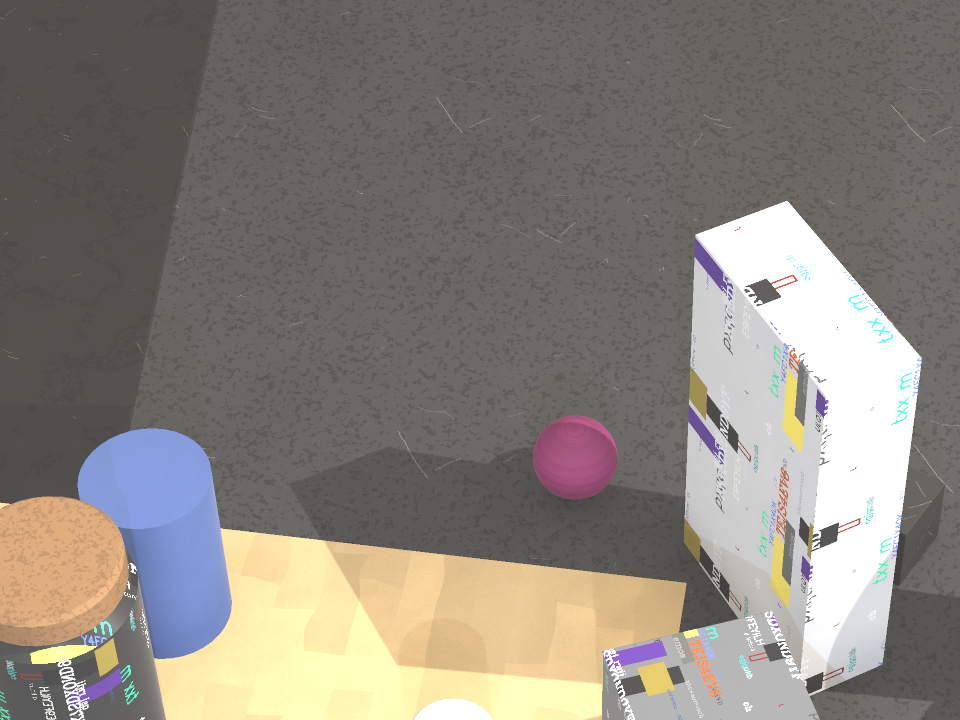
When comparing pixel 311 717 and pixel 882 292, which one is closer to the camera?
pixel 311 717

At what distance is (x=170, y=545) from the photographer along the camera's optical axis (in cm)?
105.3

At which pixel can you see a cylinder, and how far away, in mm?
(165, 532), 1047 mm

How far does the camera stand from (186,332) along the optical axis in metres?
1.24

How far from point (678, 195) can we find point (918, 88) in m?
0.15

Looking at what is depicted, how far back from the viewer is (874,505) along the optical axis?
3.304ft

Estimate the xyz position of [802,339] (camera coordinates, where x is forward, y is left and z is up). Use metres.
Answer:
(0.965, -0.117, 0.007)

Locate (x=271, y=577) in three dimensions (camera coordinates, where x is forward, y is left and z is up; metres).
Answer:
(1.131, 0.089, -0.093)

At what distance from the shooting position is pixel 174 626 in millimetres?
1088

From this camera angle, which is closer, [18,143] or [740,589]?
[740,589]

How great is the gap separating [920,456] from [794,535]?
0.17 meters

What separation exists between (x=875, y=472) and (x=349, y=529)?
0.26 m

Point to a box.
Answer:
[797,441]

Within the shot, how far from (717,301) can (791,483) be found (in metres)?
0.07

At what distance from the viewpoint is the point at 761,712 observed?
0.98 meters

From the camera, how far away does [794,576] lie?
3.390ft

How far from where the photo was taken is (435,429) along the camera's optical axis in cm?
118.8

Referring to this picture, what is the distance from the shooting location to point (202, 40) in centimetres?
265.4

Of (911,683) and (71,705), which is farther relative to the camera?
(911,683)
